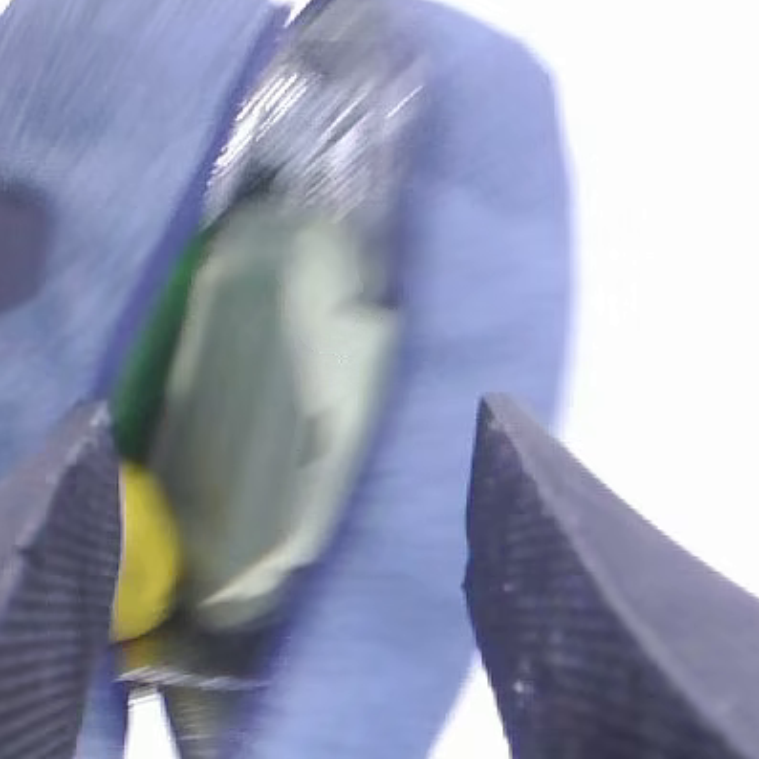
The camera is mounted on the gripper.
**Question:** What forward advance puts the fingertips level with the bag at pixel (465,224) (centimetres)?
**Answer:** 3.4 centimetres along the approach axis.

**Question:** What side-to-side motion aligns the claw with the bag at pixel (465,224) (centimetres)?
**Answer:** Roughly 2.8 centimetres to the right for the bag at pixel (465,224).

